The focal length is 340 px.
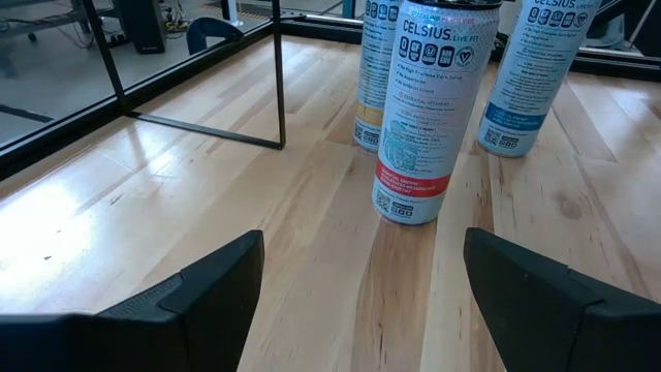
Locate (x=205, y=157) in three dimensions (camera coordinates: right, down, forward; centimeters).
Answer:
(-12.6, -3.1, 32.8)

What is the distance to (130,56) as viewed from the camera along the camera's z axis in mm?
2988

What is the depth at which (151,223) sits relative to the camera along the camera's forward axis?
256mm

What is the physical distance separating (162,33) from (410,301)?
361.1 cm

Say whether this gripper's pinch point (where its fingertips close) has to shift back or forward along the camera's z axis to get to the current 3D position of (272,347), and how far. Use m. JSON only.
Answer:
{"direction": "forward", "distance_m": 0.077}

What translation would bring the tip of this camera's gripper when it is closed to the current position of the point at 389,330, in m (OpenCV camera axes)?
(0.023, 0.064, 0.087)

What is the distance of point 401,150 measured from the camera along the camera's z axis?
8.94 inches

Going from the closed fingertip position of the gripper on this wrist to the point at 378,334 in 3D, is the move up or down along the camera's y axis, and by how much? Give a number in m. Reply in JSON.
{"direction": "down", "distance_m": 0.066}

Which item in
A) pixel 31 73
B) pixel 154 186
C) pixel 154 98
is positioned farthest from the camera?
pixel 31 73

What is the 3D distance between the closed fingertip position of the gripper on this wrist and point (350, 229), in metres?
0.150

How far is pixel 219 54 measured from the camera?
1.754ft

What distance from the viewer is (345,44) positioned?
0.630m

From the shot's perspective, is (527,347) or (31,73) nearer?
(527,347)

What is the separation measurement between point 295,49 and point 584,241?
0.521 meters

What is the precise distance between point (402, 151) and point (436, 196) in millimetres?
48

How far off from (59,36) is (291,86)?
4029 mm

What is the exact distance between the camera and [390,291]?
218 mm

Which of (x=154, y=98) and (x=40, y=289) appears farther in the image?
(x=154, y=98)

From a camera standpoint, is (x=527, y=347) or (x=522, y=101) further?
(x=522, y=101)

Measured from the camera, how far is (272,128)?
1.239 feet

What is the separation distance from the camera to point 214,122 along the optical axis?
15.06 inches

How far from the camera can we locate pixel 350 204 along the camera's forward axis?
11.13 inches

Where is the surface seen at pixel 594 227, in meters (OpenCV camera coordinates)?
(0.214, 0.032, 0.271)

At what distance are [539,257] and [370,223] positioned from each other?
0.608 feet

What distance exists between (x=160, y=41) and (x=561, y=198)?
3.562 m

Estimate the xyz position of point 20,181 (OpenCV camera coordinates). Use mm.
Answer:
(-273, -7, 288)

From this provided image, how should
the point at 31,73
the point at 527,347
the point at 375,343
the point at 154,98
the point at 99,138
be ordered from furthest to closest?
the point at 31,73, the point at 154,98, the point at 99,138, the point at 375,343, the point at 527,347
